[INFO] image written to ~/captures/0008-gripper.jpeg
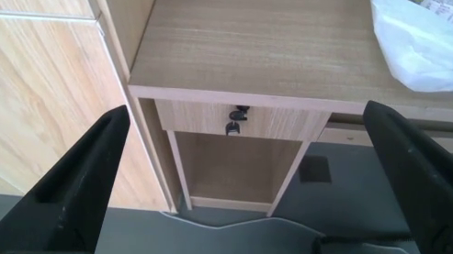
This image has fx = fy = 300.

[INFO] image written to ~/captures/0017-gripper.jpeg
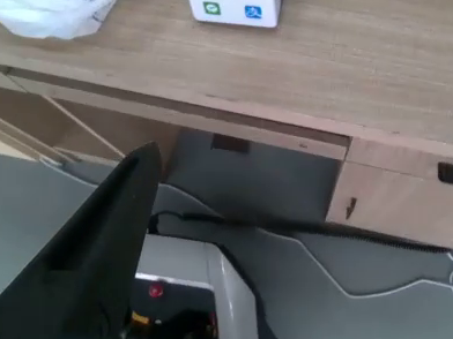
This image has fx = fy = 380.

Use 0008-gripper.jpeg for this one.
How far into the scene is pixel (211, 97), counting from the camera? Approx. 0.449 m
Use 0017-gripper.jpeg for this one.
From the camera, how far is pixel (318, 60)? Approx. 0.404 m
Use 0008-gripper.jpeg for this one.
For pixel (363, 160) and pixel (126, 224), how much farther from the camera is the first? Approx. 0.167 m
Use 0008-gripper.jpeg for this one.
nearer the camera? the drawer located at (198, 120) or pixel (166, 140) The drawer located at (198, 120)
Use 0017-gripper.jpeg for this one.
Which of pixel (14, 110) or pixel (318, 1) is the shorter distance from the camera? Pixel (318, 1)
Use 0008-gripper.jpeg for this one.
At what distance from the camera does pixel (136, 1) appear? Approx. 0.454 m
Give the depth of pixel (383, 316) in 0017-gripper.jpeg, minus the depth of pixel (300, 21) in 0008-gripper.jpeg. 0.451 m
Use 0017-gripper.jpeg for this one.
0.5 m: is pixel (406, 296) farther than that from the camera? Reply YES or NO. YES
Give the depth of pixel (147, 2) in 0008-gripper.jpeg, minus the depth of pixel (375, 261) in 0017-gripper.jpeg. -0.518 m
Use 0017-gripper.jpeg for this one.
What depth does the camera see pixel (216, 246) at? Approx. 0.952 m
